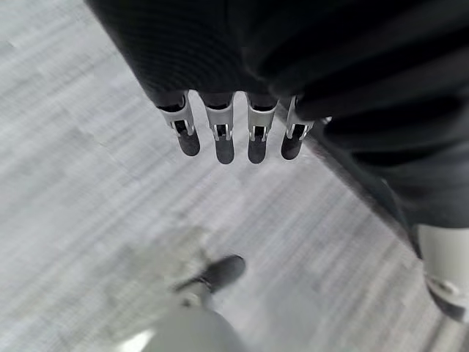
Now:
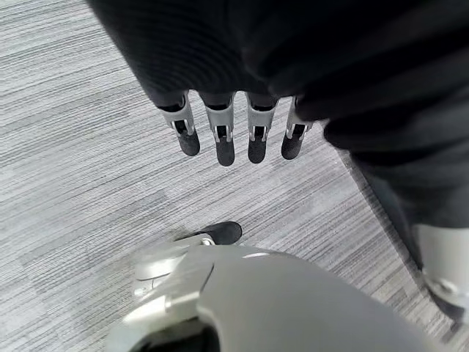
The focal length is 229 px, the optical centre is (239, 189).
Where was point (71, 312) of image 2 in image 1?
out of view
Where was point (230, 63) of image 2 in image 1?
on the gripper
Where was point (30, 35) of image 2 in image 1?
out of view
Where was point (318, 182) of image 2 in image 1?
[291, 183]
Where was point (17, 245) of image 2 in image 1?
out of view
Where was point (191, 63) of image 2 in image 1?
on the gripper
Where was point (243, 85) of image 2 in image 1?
on the gripper
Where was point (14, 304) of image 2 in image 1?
out of view
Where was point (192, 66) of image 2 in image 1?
on the gripper
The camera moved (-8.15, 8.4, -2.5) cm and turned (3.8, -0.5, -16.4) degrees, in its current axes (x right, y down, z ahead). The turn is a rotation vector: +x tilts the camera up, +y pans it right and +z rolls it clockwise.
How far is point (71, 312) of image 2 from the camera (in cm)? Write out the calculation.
In image 1: out of view, so can't triangulate
Depth by eye ≈ 46.7 cm
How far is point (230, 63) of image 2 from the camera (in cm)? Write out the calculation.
In image 1: it moves with the camera, so can't triangulate
Depth by eye ≈ 7.3 cm
